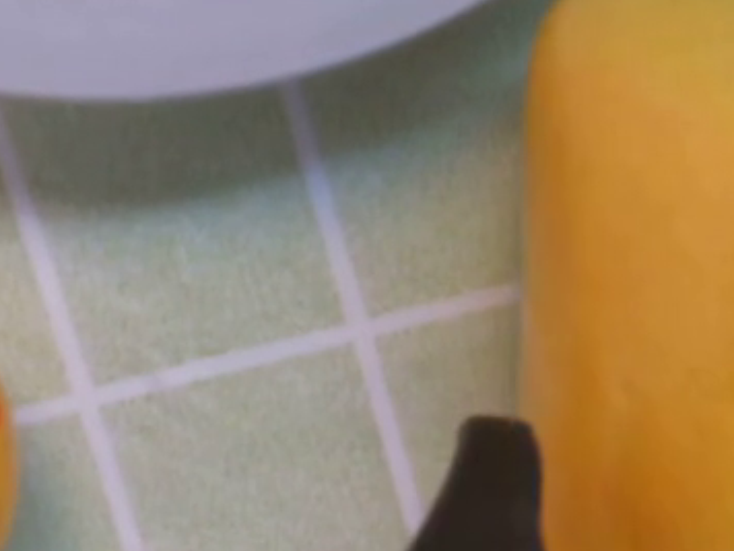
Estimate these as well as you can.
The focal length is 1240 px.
How far back from the lens is point (462, 386)? 16.2 cm from the camera.
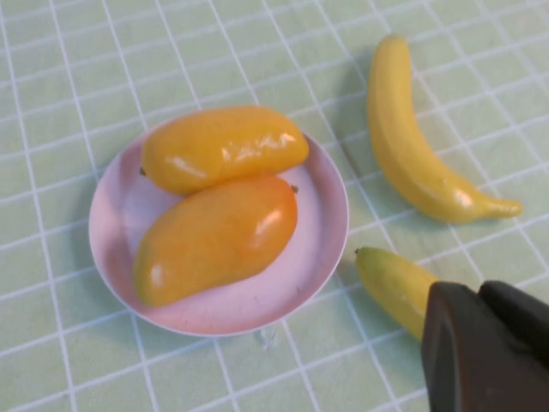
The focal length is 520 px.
How far back from the lens is point (132, 193)? 39.1 cm from the camera.
